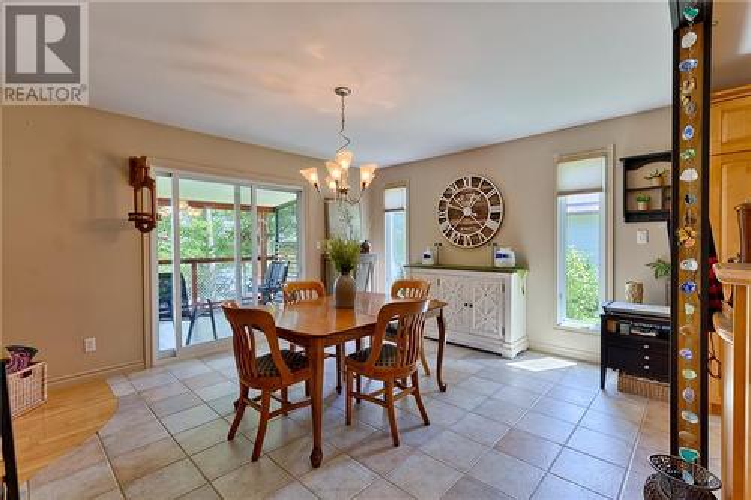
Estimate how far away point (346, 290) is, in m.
2.730
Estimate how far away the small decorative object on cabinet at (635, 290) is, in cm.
311.7
